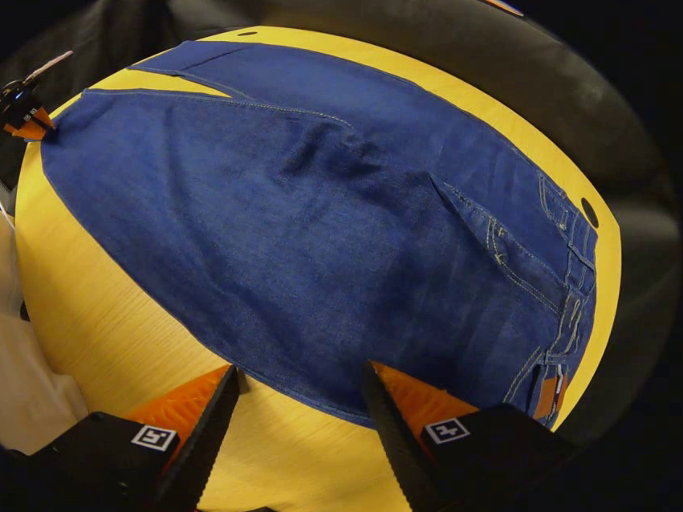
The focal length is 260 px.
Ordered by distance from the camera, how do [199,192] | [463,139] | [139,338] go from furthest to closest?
[463,139] → [199,192] → [139,338]

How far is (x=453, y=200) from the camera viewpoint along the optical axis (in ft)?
0.595

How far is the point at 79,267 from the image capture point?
13.0 cm

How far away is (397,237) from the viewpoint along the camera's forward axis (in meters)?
0.169

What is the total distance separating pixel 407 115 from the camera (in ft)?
0.749

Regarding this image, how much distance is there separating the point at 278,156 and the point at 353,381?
0.186m

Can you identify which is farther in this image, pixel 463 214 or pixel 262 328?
pixel 463 214

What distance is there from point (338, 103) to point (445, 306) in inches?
9.00

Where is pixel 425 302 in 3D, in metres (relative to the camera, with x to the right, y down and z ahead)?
(0.056, 0.033, 0.160)

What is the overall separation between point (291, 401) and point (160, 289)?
0.121 m

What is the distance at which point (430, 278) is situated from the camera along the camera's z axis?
16.5cm

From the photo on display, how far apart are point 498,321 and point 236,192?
217mm

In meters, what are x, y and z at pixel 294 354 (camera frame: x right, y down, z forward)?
(-0.026, 0.066, 0.141)

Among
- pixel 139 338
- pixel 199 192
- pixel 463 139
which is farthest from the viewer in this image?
pixel 463 139

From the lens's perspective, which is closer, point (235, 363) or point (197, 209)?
point (235, 363)

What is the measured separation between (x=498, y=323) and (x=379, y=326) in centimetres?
9.4

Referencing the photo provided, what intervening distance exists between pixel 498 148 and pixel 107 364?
0.441 meters

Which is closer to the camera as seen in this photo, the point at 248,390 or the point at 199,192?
the point at 248,390

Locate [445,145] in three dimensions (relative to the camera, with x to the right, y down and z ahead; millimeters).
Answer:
(105, -120, 217)

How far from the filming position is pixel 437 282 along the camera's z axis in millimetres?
165

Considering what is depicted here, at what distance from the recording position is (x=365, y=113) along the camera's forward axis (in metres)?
0.219

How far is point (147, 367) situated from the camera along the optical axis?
122 mm

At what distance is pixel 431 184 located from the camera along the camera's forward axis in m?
0.184
